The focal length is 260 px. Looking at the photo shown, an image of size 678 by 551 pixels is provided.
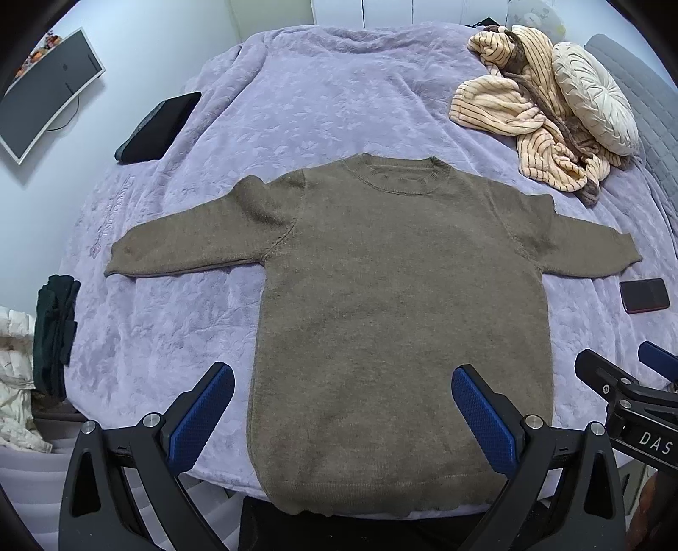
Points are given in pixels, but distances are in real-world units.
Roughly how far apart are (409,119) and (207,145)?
461 millimetres

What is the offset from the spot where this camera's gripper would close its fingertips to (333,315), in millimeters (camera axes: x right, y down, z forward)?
(-9, -2, 193)

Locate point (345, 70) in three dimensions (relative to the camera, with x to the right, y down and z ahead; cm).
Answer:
(1.4, -62.5, 55.7)

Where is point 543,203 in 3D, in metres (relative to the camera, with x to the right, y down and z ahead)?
(0.359, -0.152, 0.341)

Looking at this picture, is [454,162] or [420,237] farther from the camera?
[454,162]

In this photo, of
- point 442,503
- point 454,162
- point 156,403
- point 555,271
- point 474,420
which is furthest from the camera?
point 454,162

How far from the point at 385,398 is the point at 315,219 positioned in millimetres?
267

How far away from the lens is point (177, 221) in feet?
1.34

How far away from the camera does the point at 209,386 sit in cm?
9.2

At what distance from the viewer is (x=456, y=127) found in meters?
0.47

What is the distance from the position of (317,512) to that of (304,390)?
0.17 metres

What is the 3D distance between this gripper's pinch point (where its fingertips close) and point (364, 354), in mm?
177

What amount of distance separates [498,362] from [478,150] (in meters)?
0.42

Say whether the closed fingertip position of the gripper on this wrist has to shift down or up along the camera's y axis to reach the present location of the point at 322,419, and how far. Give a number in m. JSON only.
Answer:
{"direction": "down", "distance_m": 0.112}

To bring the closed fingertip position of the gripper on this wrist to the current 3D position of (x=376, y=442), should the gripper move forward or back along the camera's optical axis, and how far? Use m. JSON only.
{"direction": "forward", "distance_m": 0.125}

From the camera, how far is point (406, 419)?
0.26 metres

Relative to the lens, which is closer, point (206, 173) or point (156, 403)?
point (156, 403)

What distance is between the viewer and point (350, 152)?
440mm

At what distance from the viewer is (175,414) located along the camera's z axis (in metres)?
0.07

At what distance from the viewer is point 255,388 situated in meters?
0.29

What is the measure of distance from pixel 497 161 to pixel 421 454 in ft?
1.77

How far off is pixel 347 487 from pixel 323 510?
5.9 cm

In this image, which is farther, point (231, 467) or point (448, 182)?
point (448, 182)

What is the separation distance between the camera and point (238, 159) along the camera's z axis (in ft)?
1.48

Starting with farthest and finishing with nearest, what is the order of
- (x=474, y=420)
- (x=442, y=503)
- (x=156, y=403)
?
(x=156, y=403) → (x=442, y=503) → (x=474, y=420)

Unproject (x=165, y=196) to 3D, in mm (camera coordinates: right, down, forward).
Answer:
(-376, -198, 441)

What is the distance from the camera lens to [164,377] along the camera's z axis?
305mm
